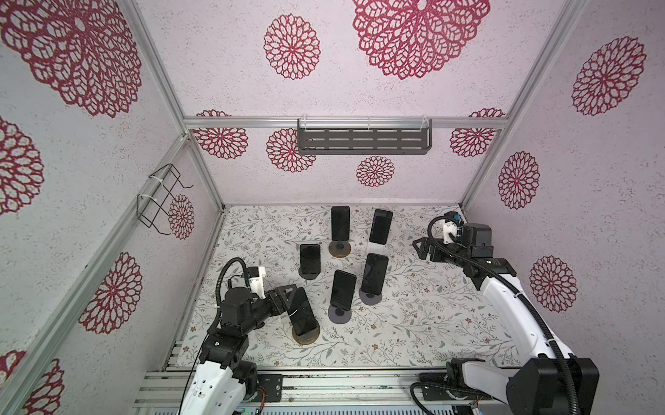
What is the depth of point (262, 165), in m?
1.107
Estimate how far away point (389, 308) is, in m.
0.916
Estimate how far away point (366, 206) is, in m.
1.241
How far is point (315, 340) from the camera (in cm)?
84.5
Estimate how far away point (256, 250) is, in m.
1.075
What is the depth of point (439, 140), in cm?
103.2
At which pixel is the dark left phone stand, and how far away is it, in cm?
(306, 273), 96.1 cm
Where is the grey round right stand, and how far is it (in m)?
(368, 298), 0.937 m
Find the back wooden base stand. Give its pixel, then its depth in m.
(338, 249), 1.074 m
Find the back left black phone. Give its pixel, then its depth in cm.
(340, 214), 96.4 cm
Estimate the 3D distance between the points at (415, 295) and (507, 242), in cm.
42.3
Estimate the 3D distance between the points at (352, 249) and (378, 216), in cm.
23.8
